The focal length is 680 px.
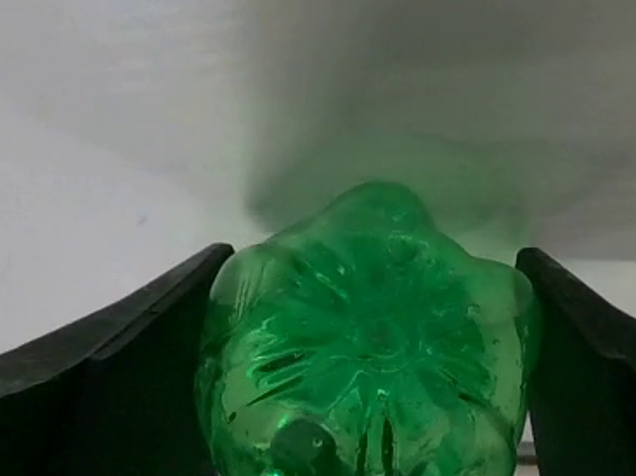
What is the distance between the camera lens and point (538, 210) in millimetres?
136

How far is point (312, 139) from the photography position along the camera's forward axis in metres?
0.13

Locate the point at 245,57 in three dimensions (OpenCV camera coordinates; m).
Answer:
(-0.012, -0.030, 0.113)

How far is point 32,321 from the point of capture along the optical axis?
9.32 inches

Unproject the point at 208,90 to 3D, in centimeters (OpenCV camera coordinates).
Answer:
(-1.9, -2.6, 12.2)

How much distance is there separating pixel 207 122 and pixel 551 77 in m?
0.06

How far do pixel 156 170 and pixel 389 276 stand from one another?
6.4cm

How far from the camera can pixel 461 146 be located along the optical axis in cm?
12.3

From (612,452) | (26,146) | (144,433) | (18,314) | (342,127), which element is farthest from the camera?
(18,314)

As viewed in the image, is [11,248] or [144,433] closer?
[144,433]

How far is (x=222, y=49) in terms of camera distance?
112 millimetres

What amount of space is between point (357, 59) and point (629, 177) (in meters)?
0.06

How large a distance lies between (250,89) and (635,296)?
107 millimetres

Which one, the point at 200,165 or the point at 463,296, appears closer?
the point at 463,296

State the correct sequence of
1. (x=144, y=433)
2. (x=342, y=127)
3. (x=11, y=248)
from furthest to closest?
(x=11, y=248), (x=342, y=127), (x=144, y=433)

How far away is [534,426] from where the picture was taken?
0.410ft

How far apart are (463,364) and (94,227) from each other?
0.11 metres

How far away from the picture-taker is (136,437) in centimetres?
9.9

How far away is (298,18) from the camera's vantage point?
103mm

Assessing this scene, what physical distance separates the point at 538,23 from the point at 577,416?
0.06 m

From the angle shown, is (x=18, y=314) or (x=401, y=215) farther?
(x=18, y=314)

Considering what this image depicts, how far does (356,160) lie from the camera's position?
0.433 ft

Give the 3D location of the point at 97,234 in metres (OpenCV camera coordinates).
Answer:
(-0.054, -0.001, 0.176)
